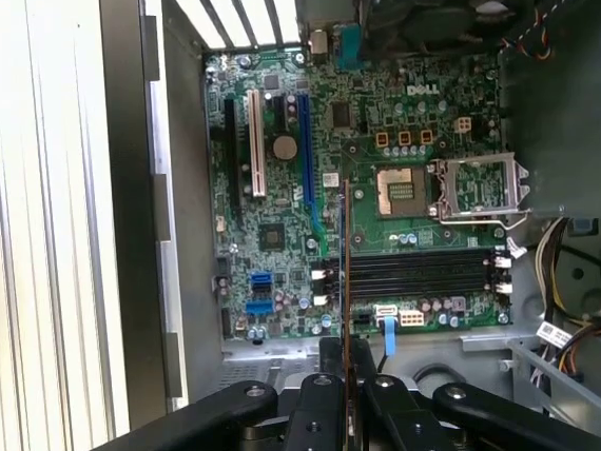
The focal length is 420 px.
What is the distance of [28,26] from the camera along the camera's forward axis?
0.371 metres

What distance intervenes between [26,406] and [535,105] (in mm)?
504

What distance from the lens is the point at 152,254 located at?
0.199 meters

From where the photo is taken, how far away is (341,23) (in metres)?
0.312

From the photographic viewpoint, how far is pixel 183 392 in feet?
0.677

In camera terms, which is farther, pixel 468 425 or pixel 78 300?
pixel 78 300

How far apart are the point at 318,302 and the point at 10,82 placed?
33.5 cm

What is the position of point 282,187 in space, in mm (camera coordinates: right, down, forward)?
(-15, -32, 351)

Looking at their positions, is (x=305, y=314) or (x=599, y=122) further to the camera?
(x=305, y=314)

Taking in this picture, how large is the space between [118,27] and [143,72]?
23 mm

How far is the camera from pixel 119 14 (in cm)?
19.5

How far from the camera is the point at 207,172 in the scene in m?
0.348

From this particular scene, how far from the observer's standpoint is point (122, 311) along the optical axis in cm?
20.1

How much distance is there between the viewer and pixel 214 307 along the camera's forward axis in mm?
348

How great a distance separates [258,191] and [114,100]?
0.156 m

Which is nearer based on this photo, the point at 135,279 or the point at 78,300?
the point at 135,279

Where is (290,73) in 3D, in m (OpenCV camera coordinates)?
(-0.008, -0.128, 0.348)
